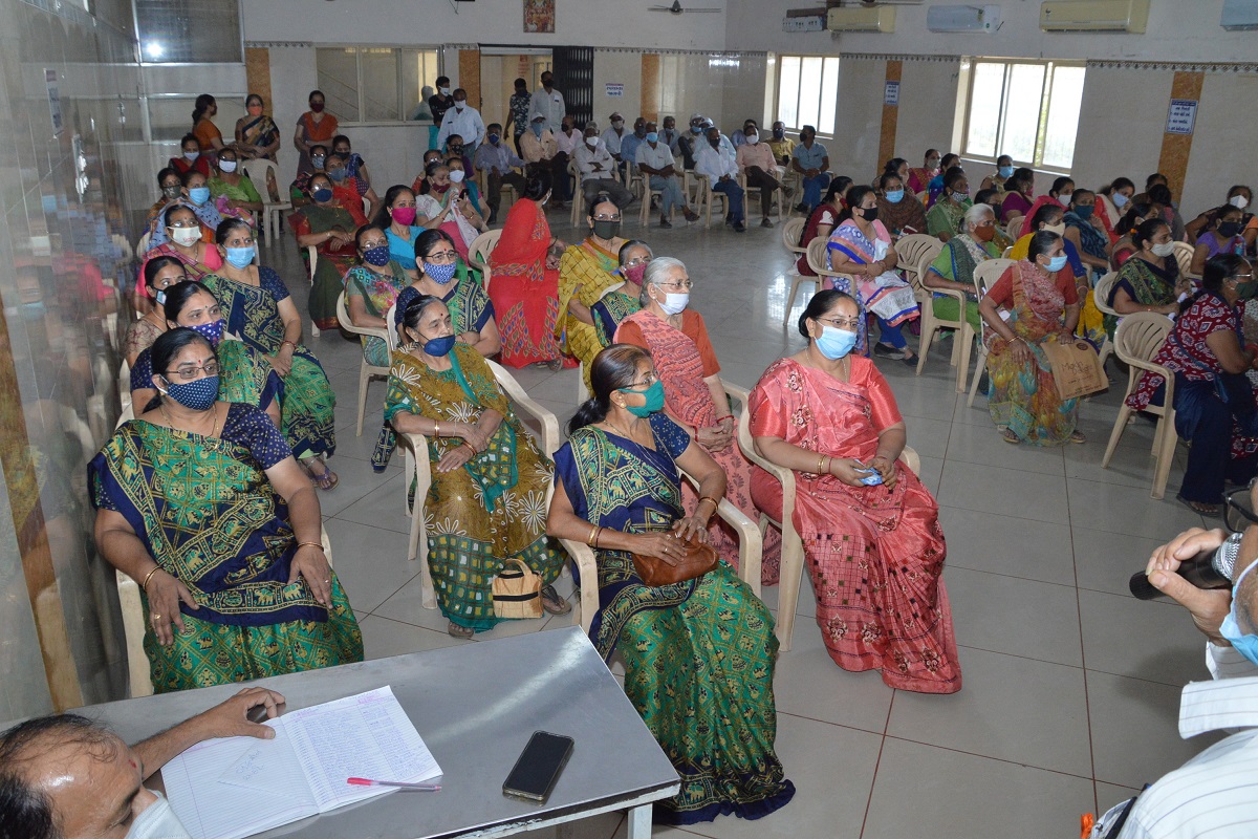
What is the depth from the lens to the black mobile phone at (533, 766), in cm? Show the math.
Edge pixels: (556, 734), (521, 798)
Real size across the line of sight ≈ 13.1 cm
Size in pixels = √((556 − 521)² + (798 − 734)²) = 73 px
Focal length ≈ 980 px
Distance from the camera = focal length × real size ÷ size in pixels = 980 × 13.1 ÷ 73 = 175.9 cm
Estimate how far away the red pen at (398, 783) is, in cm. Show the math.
Edge pixels: (346, 781), (441, 788)
Real size across the line of sight ≈ 16.7 cm
Size in pixels = √((441 − 346)² + (788 − 781)²) = 95 px
Distance from the camera = focal length × real size ÷ size in pixels = 980 × 16.7 ÷ 95 = 172.3 cm
